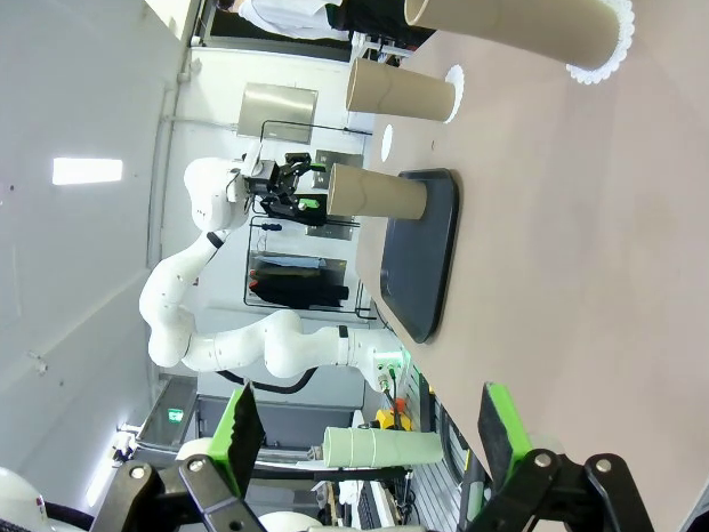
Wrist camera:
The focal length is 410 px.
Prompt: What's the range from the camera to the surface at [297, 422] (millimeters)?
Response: 4841

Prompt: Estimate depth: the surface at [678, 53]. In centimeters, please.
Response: 18.4

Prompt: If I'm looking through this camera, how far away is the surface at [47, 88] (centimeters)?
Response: 186.1

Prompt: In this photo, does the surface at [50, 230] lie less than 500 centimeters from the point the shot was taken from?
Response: Yes

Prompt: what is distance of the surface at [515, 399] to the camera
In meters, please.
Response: 0.359

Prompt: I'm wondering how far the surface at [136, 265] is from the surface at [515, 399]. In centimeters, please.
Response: 425.0

